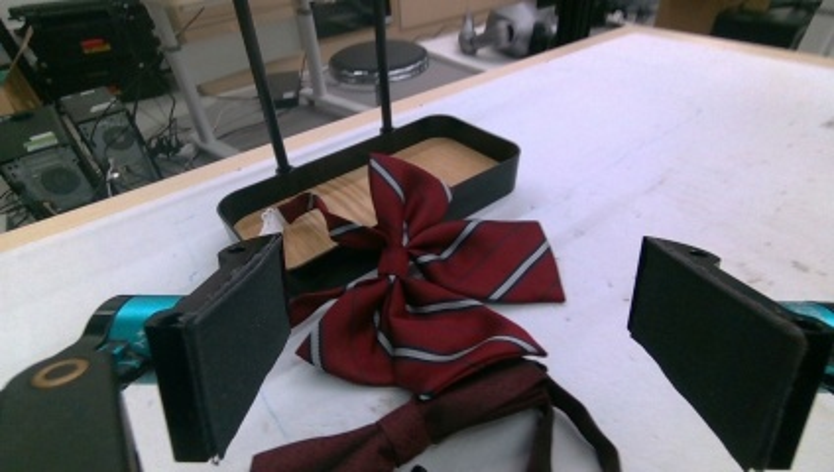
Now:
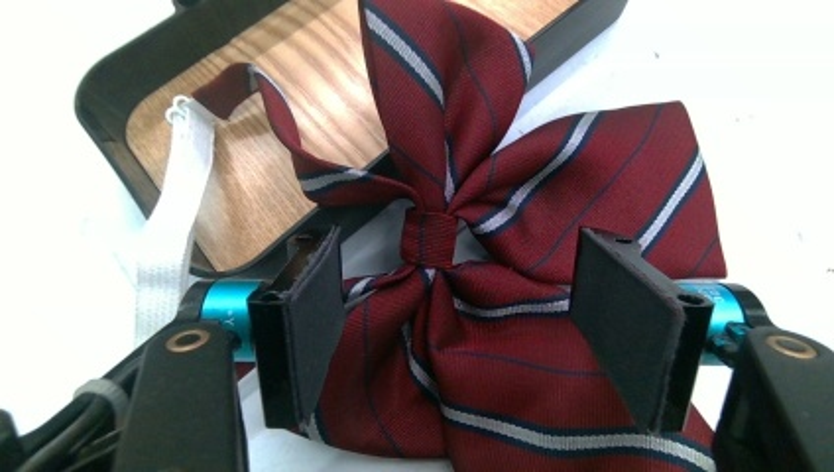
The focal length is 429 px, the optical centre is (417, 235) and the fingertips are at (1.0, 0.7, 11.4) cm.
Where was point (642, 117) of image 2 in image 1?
[511, 223]
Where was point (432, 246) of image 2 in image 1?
[394, 264]
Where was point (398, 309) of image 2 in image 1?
[372, 294]
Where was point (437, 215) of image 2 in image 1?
[398, 249]
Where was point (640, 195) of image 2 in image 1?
[510, 256]
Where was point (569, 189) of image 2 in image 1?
[471, 249]
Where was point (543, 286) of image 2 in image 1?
[456, 294]
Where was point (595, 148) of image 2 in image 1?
[483, 232]
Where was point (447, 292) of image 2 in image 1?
[401, 288]
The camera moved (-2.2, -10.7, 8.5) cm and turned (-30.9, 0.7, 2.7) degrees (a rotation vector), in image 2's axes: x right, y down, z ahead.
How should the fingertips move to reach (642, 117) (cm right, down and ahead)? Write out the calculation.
Same point in image 1: (511, 223)
Lens distortion: small
Corrected for the turn = (511, 223) rotated by (30.9, -0.7, -2.7) degrees = (516, -43)
Shift in y = -43 - 117 = -160 px
Pixels from centre = -43 - 235 = -278 px
Depth = (focal length × move down - pixels from centre × move ahead) / shift = (429 × (-10.7) - (-278) × 8.5) / (-160) = (-4590.3 - (-2363)) / (-160) = -2227.3 / (-160) = 13.9 cm
Right of the camera = (x - centre x) × depth / focal length = (642 - 417) × 13.9 / 429 = 7.3 cm
Down from the camera = (y - centre y) × depth / focal length = (117 - 235) × 13.9 / 429 = -3.8 cm
From the fingertips = (right, down, depth) - fingertips = (7.3, -3.8, 13.9) - (1.0, 0.7, 11.4) = (6.3, -4.5, 2.5) cm
Is that point where the fingertips would close? no
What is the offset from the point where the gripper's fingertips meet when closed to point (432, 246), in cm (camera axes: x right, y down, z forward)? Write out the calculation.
Same point in image 1: (394, 264)
Lens distortion: small
Corrected for the turn = (394, 264) rotated by (30.9, -0.7, -2.7) degrees = (381, 18)
Shift in y = 18 - 246 = -228 px
Pixels from centre = 18 - 235 = -217 px
Depth = (focal length × move down - pixels from centre × move ahead) / shift = (429 × (-10.7) - (-217) × 8.5) / (-228) = (-4590.3 - (-1844.5)) / (-228) = -2745.8 / (-228) = 12.0 cm
Right of the camera = (x - centre x) × depth / focal length = (432 - 417) × 12.0 / 429 = 0.4 cm
Down from the camera = (y - centre y) × depth / focal length = (246 - 235) × 12.0 / 429 = 0.3 cm
From the fingertips = (right, down, depth) - fingertips = (0.4, 0.3, 12.0) - (1.0, 0.7, 11.4) = (-0.6, -0.4, 0.6) cm
Is that point where the fingertips would close? maybe
